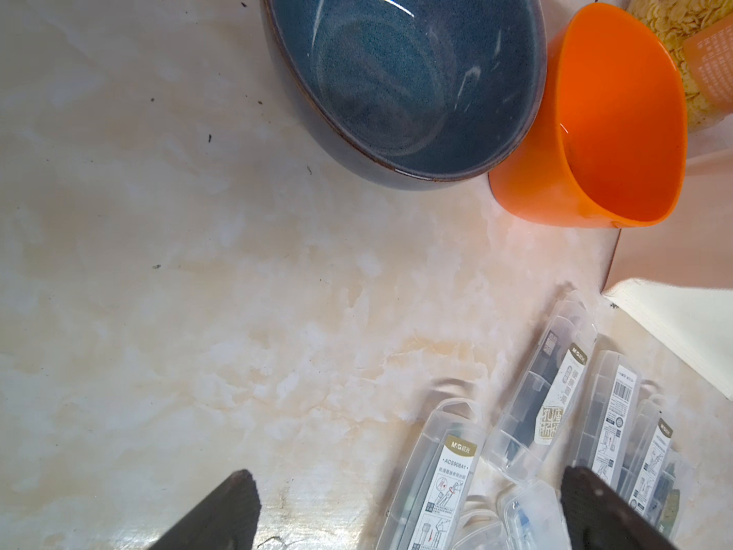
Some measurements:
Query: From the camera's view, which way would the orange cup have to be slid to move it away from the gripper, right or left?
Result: right
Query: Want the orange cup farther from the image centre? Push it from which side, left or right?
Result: left
